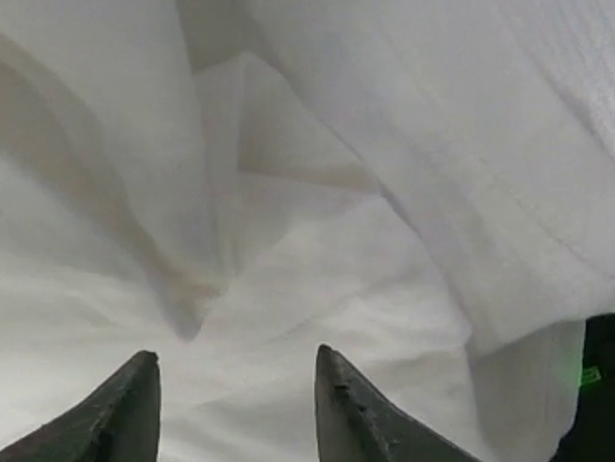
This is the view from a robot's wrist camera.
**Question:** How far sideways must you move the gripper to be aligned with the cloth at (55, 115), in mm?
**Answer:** I'd say 36 mm to the left.

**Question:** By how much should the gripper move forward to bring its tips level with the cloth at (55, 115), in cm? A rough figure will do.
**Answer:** Around 3 cm forward.

